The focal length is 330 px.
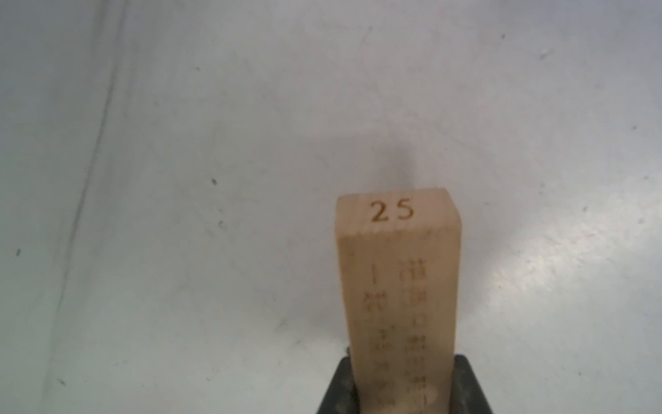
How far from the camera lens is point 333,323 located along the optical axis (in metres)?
0.11

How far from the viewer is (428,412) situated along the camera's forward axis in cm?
8.6

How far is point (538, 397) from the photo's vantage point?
99mm

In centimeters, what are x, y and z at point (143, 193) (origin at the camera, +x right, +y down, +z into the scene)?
(-5.0, -0.4, 10.5)

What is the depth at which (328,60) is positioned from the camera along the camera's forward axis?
0.249ft

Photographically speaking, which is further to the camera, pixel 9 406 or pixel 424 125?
pixel 9 406

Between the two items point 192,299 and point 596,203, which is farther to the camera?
point 192,299

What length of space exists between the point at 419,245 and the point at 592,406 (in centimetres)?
8.7

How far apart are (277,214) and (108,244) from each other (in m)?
0.06

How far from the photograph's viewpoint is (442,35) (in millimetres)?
66

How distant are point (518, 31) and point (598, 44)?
1.7 centimetres

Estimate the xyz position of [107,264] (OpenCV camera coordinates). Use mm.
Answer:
(-66, 16, 119)

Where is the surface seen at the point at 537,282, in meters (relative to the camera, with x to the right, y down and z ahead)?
(0.056, 0.019, 0.083)

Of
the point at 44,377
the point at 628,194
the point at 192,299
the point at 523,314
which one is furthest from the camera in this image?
the point at 44,377

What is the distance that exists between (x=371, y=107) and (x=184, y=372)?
0.11 m

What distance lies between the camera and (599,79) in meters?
0.06

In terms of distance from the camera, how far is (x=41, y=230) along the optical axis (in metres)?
0.12

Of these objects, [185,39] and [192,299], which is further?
[192,299]

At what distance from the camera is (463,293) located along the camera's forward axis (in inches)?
3.59

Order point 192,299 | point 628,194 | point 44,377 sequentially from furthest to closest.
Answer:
point 44,377 → point 192,299 → point 628,194

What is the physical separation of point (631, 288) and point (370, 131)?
0.08 m

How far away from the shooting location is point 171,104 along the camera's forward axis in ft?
0.30

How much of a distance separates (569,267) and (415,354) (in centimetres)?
4.6
